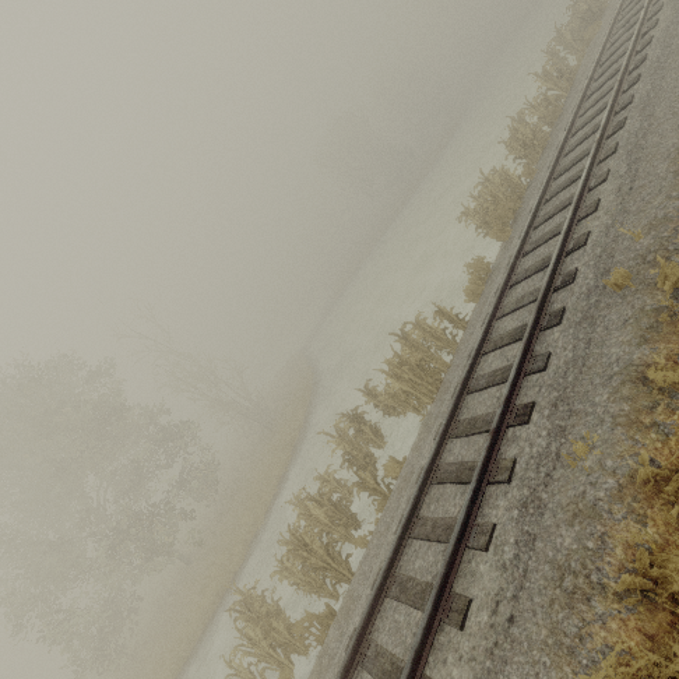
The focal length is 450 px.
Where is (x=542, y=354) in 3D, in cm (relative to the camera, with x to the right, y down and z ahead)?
(336, 24, 753)

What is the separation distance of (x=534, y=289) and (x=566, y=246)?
1.03 m

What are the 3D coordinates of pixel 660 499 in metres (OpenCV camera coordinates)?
(3.39, 1.69, 4.85)

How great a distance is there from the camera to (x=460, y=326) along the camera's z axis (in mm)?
12573

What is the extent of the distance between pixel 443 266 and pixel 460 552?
15936 millimetres

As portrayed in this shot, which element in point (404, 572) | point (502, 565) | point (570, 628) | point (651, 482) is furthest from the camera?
point (404, 572)

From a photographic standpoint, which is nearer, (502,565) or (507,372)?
(502,565)

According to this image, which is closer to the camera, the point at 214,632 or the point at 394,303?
the point at 214,632

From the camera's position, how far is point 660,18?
41.8 feet

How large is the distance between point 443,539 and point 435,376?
551 cm

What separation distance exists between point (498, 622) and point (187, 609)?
1895 cm

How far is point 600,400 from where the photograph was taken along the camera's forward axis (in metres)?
6.10

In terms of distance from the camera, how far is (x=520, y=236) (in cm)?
1164

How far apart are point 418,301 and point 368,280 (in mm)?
19641

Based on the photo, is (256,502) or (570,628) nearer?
(570,628)

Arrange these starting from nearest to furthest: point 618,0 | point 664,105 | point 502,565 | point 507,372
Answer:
point 502,565 < point 507,372 < point 664,105 < point 618,0

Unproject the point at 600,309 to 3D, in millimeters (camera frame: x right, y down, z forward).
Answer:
(4165, -482, 7314)

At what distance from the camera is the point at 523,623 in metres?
5.02

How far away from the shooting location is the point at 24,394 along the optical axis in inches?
811

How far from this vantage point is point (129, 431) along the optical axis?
25.5 meters
